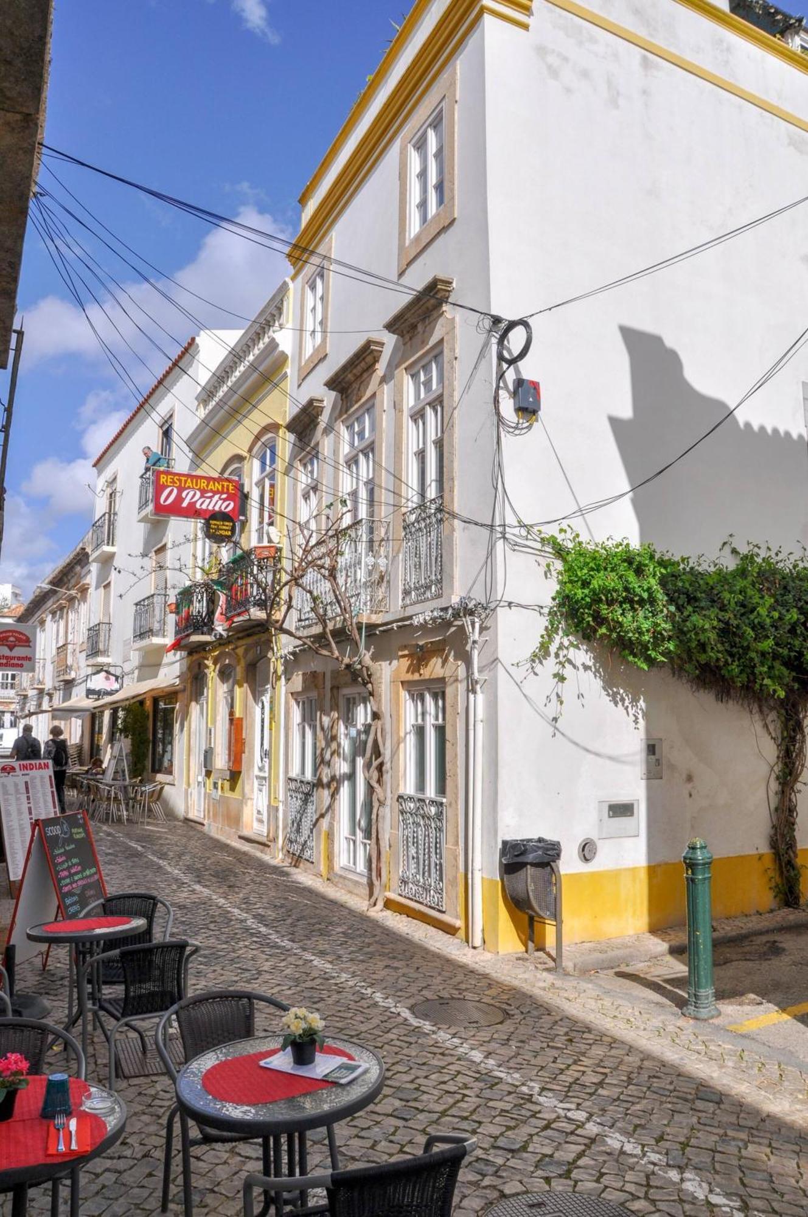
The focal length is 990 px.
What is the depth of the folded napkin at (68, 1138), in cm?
319.5
